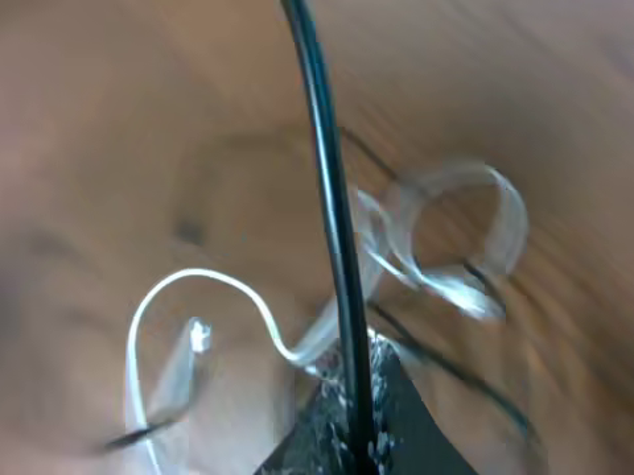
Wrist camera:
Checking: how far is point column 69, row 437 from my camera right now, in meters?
0.28 meters
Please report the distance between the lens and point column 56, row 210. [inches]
15 inches
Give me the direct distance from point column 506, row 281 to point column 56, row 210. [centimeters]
37 centimeters
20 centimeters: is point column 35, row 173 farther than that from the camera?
yes
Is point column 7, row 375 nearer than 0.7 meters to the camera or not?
yes
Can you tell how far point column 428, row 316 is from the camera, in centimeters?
25 centimeters
